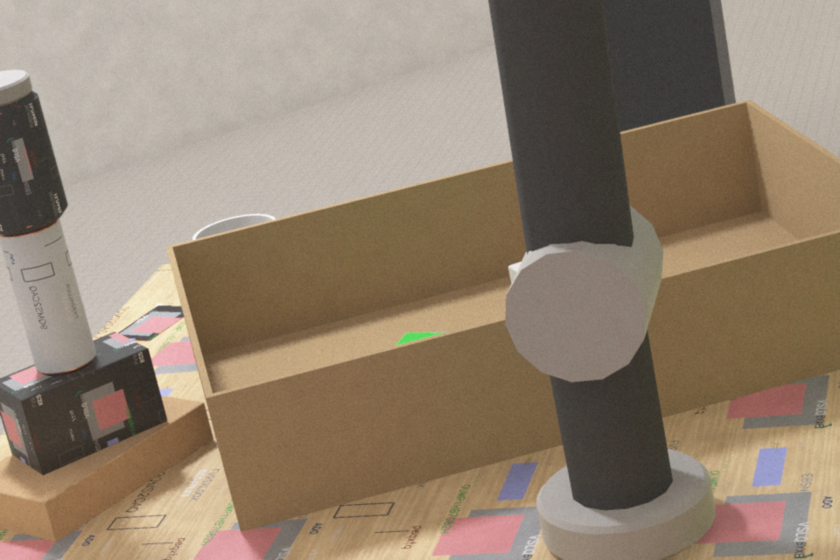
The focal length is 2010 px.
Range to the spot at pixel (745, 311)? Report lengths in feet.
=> 5.4ft
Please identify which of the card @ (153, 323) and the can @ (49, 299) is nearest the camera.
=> the can
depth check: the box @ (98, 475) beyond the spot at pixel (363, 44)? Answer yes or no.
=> no
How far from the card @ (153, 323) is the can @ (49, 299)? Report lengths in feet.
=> 1.4ft
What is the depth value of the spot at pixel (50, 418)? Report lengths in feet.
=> 5.5ft
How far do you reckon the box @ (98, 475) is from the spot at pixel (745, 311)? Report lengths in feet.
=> 1.8ft
